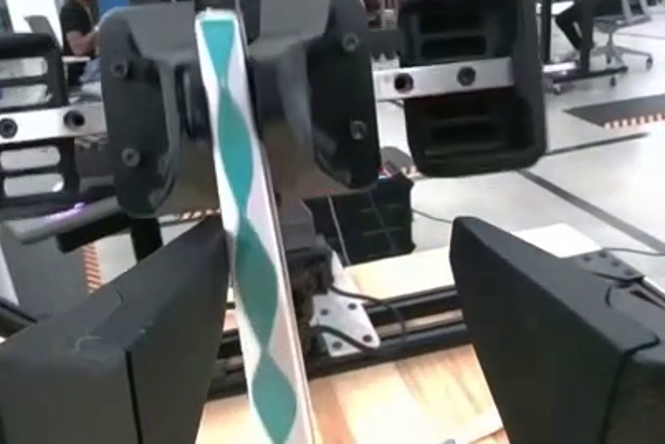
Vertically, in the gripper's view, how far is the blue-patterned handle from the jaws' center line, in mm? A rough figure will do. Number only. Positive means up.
-24
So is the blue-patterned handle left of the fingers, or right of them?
left
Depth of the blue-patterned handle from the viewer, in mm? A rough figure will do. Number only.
111
